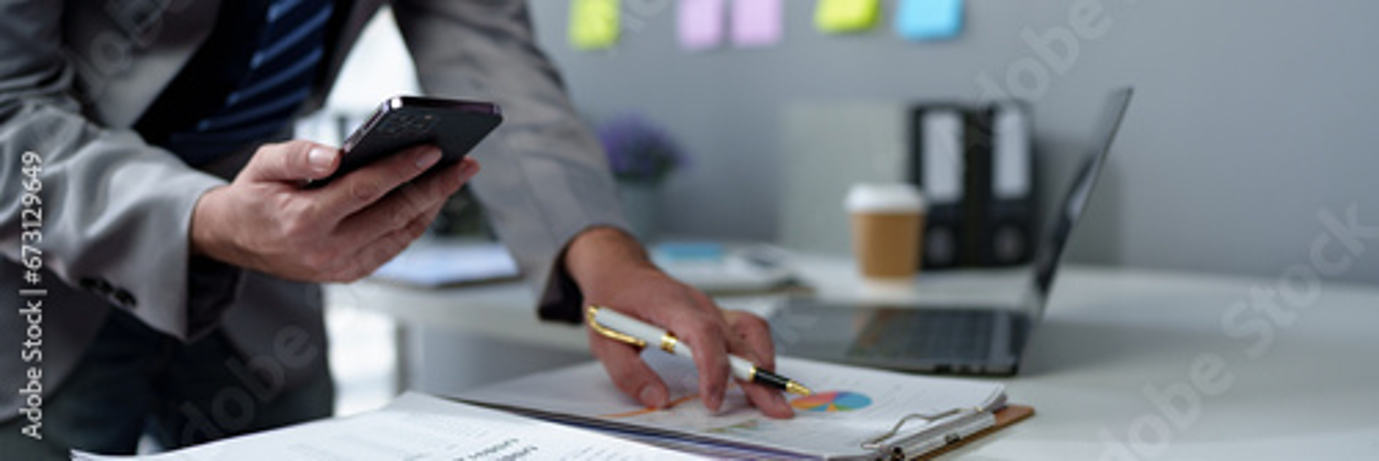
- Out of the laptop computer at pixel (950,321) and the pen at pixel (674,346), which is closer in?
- the pen
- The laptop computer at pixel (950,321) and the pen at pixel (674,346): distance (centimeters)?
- around 35.0 cm
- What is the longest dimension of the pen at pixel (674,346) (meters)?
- around 0.143 m
